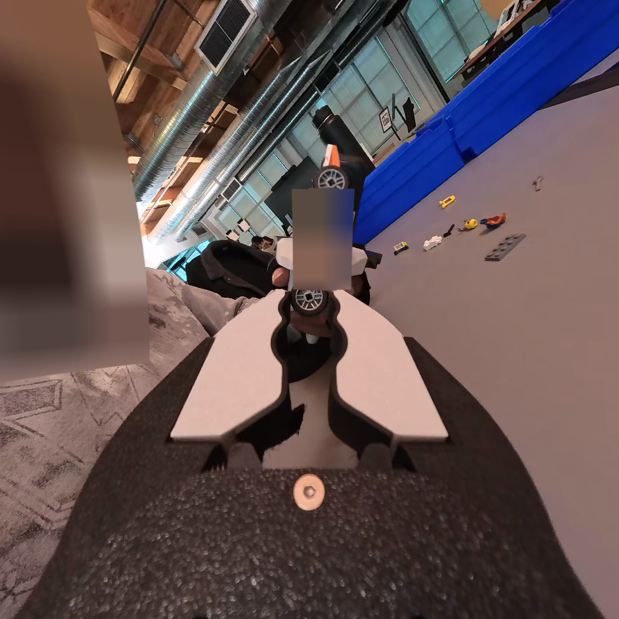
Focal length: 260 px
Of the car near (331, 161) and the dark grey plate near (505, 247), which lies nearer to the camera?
car
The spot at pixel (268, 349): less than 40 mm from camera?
Nope.
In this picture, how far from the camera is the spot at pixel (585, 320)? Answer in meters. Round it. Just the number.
0.15
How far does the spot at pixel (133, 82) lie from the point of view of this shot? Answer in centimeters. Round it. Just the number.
310
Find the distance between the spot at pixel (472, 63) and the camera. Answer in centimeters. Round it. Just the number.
266
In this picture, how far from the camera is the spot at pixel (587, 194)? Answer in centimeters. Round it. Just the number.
22
